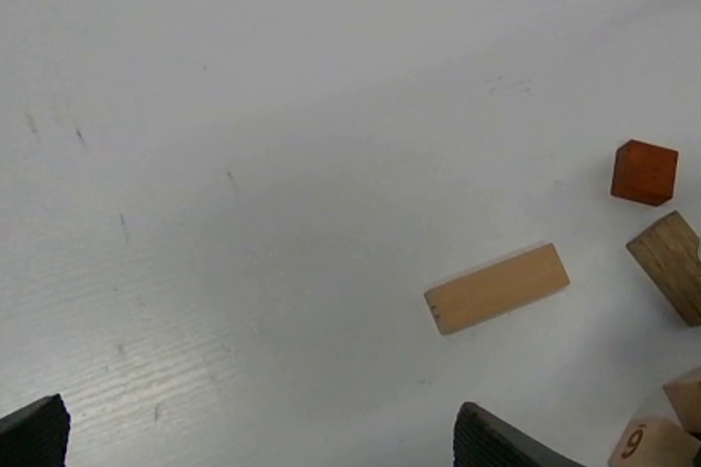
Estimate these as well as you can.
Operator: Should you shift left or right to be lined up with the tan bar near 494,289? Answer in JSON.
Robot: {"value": "right"}
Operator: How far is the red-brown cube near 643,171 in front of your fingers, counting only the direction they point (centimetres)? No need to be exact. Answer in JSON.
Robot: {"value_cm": 23}
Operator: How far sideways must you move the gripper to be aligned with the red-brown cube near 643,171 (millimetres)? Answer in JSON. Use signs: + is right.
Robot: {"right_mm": 206}
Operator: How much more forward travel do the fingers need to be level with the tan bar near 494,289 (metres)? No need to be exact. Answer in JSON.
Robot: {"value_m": 0.17}
